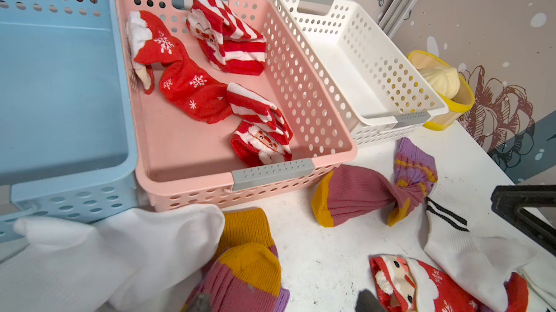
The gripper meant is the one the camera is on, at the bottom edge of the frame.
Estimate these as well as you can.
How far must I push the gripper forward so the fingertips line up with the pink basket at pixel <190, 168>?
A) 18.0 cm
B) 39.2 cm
A) 18.0 cm
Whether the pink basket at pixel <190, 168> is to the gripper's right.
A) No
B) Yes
A) No
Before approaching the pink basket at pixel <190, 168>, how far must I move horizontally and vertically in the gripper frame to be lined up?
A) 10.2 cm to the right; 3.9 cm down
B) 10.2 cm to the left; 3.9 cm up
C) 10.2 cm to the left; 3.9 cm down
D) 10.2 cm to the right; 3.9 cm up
C) 10.2 cm to the left; 3.9 cm down
